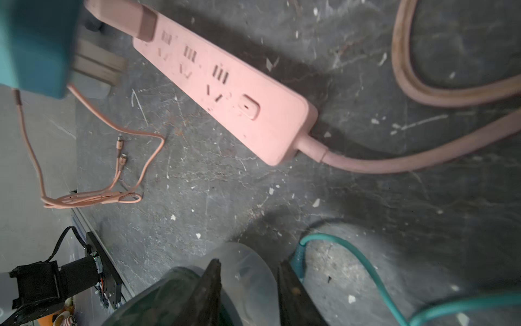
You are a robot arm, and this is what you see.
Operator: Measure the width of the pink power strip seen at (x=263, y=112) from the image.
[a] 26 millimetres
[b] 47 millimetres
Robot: [b]
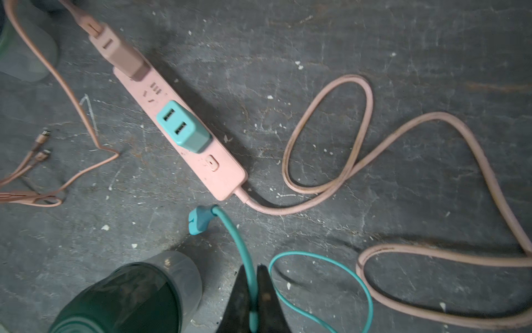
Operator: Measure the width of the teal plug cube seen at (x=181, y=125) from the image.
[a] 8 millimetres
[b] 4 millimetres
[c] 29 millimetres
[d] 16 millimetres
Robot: [c]
